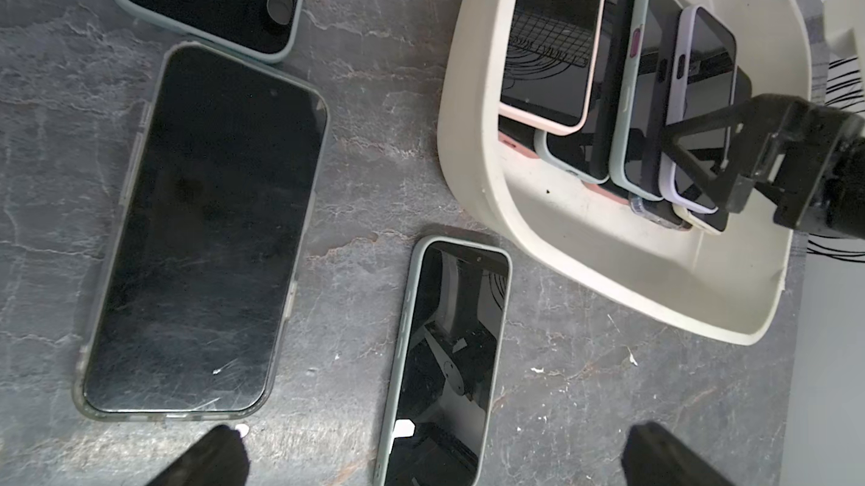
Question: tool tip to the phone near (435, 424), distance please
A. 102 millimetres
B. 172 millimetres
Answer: B. 172 millimetres

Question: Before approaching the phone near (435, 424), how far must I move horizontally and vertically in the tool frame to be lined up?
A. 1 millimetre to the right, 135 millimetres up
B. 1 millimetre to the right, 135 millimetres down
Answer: B. 1 millimetre to the right, 135 millimetres down

